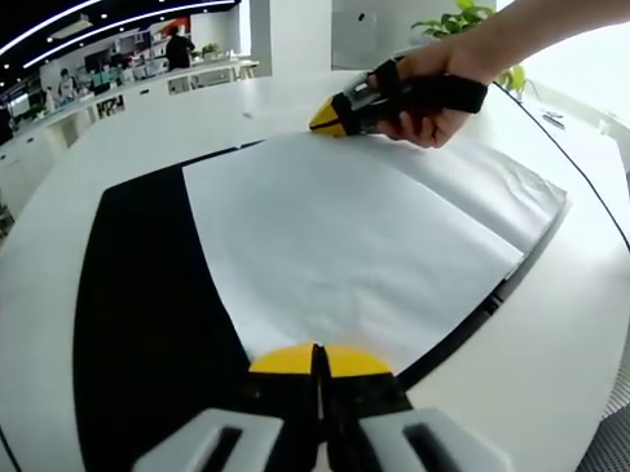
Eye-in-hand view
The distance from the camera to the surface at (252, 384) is 77 mm.
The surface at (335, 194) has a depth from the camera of 222 mm.
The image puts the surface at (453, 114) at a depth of 224 mm.
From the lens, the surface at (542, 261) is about 160 mm away.
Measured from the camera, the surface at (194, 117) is 481 mm away.
